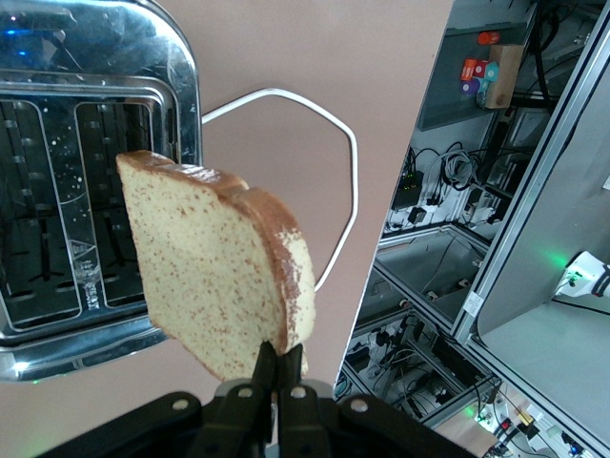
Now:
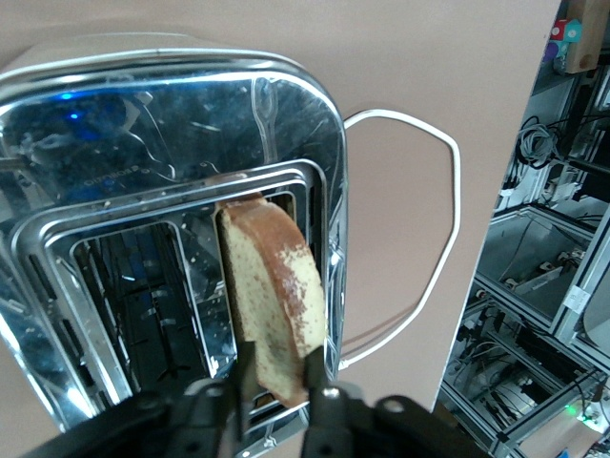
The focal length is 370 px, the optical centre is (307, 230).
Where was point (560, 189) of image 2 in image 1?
[478, 212]
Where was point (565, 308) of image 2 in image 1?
[464, 312]
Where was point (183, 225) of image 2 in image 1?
[45, 109]
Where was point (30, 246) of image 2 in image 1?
out of view
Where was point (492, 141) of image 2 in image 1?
[387, 139]
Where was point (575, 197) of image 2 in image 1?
[489, 221]
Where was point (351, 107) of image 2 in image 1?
[254, 83]
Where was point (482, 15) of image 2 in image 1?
[377, 26]
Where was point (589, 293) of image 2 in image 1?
[483, 298]
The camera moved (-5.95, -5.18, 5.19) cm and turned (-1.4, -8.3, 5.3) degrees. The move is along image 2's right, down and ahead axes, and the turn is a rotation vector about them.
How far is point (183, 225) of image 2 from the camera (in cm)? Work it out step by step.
In image 1: (45, 109)
Lens distortion: small
Corrected for the turn = (45, 109) rotated by (1.4, 8.3, -5.3) degrees = (108, 130)
Parallax in y = 130 − 225 = -95 px
Pixels from centre = 130 − 230 = -100 px
Depth = (focal length × move down − pixels from centre × move ahead) ÷ parallax = (370 × (-5.18) − (-100) × 5.19) ÷ (-95) = (-1916.6 − (-519)) ÷ (-95) = -1397.6 ÷ (-95) = 14.7 cm
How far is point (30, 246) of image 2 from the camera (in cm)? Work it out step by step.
In image 1: out of view, so can't triangulate
Estimated depth ≈ 12.3 cm
